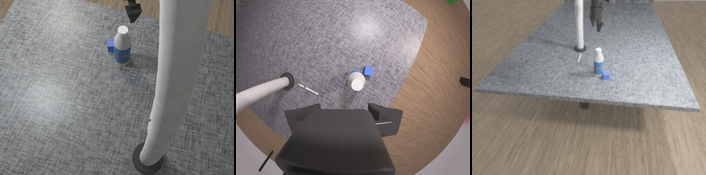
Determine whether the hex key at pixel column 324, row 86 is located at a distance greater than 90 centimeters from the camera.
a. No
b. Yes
a.
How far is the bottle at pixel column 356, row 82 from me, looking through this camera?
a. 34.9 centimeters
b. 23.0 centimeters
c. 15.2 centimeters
b.
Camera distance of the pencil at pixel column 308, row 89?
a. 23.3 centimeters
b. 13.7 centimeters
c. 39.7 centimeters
c.
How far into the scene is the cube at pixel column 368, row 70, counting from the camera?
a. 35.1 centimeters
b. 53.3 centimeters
a.
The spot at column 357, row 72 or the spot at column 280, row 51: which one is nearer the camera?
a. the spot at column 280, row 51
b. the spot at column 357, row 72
b.
